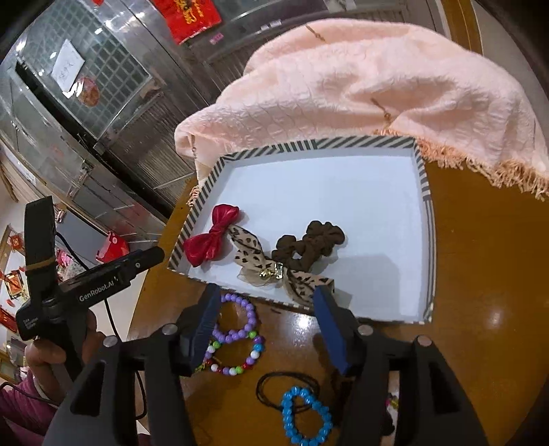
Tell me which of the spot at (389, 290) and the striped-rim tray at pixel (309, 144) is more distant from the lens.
The striped-rim tray at pixel (309, 144).
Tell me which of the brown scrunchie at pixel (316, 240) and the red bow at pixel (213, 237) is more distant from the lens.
The red bow.
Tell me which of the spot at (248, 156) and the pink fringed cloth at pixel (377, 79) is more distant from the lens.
The spot at (248, 156).
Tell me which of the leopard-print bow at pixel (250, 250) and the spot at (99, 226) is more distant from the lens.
The spot at (99, 226).
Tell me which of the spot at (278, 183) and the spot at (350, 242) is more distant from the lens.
The spot at (278, 183).
